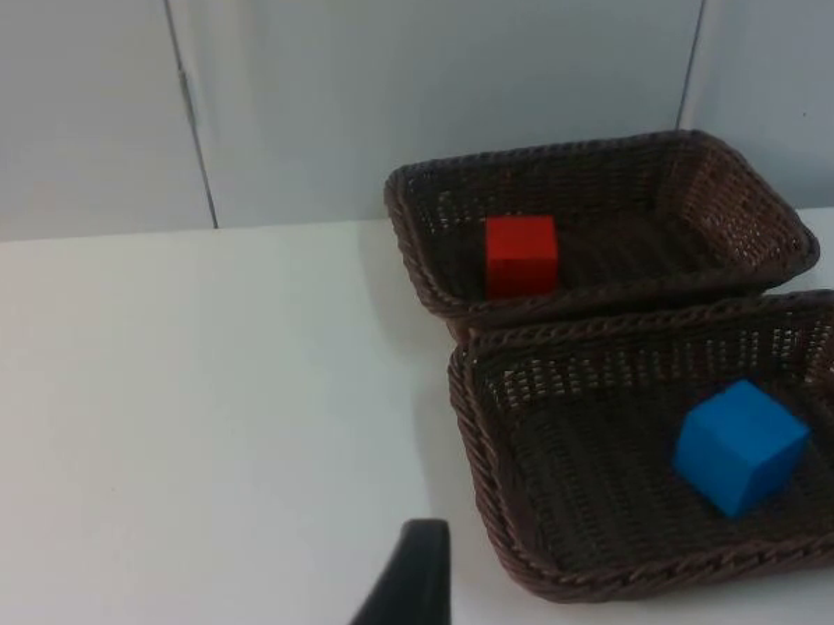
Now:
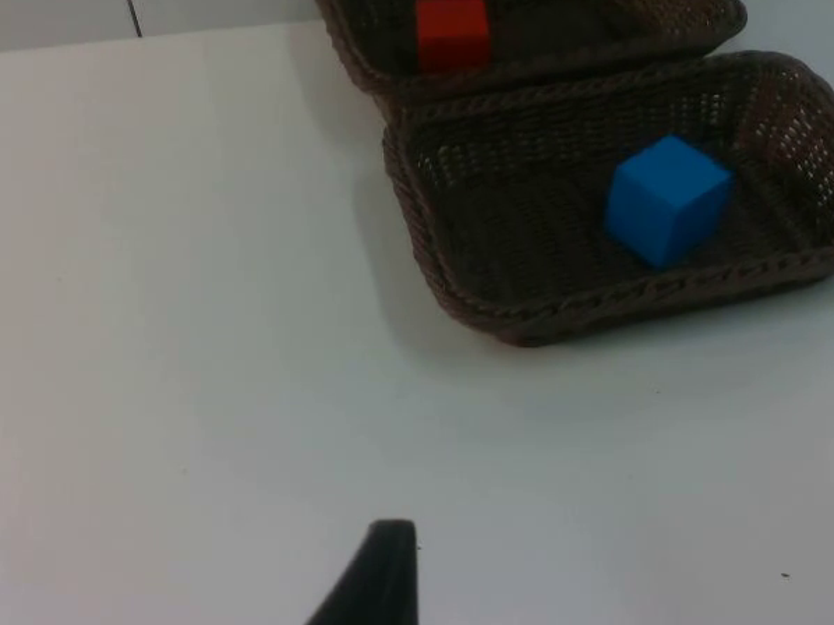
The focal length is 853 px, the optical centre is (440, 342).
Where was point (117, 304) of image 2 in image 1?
[169, 522]
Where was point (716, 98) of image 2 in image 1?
[788, 334]
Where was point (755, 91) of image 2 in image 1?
[829, 330]
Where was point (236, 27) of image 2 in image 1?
[309, 223]
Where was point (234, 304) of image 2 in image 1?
[287, 528]
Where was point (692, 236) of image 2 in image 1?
[767, 487]
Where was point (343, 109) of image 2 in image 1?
[408, 314]
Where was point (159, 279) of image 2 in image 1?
[213, 495]
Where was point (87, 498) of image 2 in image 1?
out of view
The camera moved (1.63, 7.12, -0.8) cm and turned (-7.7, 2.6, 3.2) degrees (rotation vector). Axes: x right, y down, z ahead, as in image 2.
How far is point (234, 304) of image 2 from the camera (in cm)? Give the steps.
Match in image 1: (287, 528)
Lens distortion: small
With the camera's turn undone = (287, 528) rotated by (7.7, -2.6, -3.2) degrees = (258, 421)
Parallax in y = 421 - 304 = 117 px
Pixels from centre = 421 - 342 = 79 px
Depth = (focal length × move down - pixels from centre × move ahead) / parallax = (853 × 7.12 - 79 × (-0.8)) / 117 = (6073.36 - (-63.2)) / 117 = 6136.56 / 117 = 52.4 cm
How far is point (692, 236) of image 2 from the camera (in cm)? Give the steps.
Match in image 1: (767, 487)
Lens distortion: small
With the camera's turn undone = (767, 487) rotated by (7.7, -2.6, -3.2) degrees = (724, 353)
Parallax in y = 353 - 236 = 117 px
Pixels from centre = 353 - 342 = 11 px
Depth = (focal length × move down - pixels from centre × move ahead) / parallax = (853 × 7.12 - 11 × (-0.8)) / 117 = (6073.36 - (-8.8)) / 117 = 6082.16 / 117 = 52.0 cm
